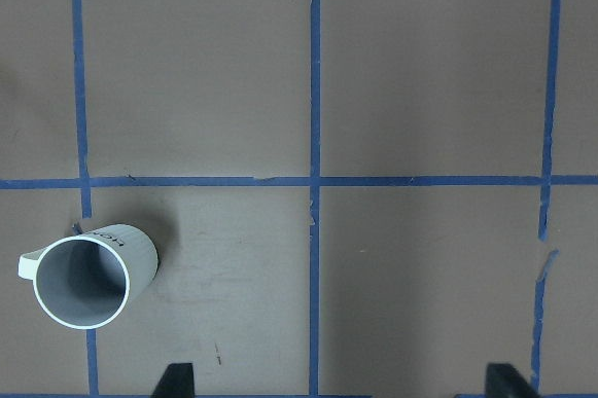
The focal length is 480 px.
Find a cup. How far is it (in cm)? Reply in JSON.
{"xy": [89, 274], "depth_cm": 50.3}
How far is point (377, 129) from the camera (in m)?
0.494
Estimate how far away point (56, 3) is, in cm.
48.3
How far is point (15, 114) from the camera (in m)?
0.495
